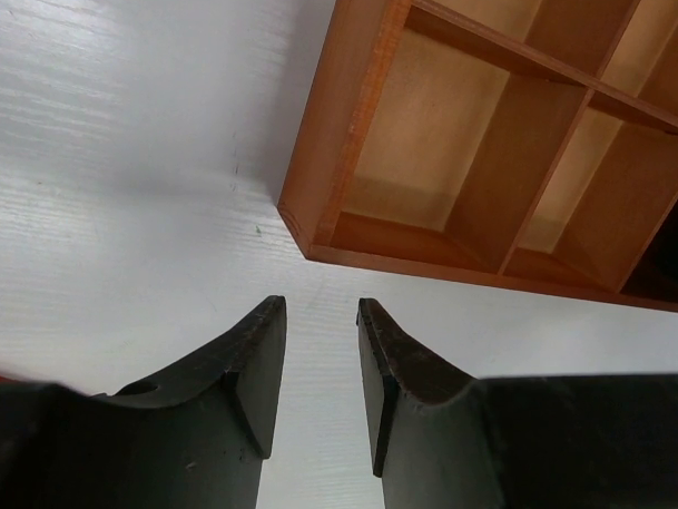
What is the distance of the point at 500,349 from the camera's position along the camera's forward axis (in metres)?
0.291

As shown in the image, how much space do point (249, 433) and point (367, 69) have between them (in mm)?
110

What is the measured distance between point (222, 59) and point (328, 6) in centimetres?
4.6

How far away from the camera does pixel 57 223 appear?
167mm

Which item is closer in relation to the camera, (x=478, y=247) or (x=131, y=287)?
(x=131, y=287)

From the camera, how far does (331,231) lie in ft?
0.523

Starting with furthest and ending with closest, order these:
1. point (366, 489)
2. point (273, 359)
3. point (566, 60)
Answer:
point (366, 489) → point (566, 60) → point (273, 359)

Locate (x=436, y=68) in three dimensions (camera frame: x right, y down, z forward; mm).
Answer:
(43, -81, 189)

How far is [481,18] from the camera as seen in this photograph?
0.615 ft

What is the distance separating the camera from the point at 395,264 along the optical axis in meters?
0.177

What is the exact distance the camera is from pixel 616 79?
0.733 feet

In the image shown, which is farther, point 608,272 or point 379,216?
point 608,272

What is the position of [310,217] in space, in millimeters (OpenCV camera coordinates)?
(-11, -14, 163)

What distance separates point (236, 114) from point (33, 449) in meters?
0.157

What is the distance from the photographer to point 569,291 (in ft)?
0.709

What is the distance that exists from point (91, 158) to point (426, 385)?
0.150 metres

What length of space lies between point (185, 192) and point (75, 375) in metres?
0.102

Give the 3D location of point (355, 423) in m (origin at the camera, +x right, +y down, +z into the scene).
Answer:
(0.011, 0.108, 0.277)

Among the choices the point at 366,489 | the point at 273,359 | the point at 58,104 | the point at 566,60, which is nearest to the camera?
the point at 273,359

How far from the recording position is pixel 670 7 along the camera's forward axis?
8.48 inches

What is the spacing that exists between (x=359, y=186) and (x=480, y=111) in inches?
2.68

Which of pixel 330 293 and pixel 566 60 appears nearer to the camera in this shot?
pixel 566 60

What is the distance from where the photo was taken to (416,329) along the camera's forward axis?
0.257m
